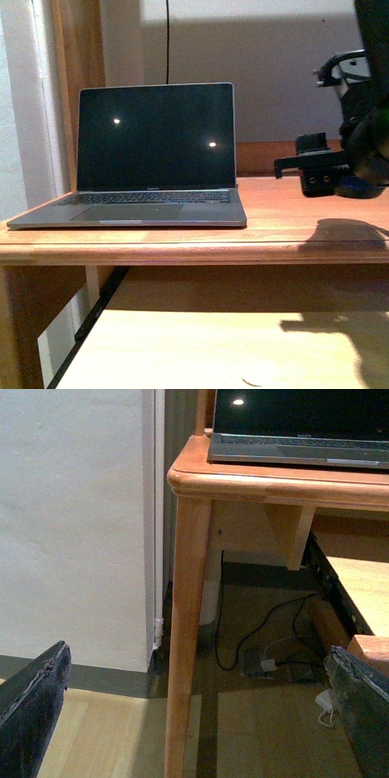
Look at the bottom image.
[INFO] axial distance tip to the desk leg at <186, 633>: 28.1 cm
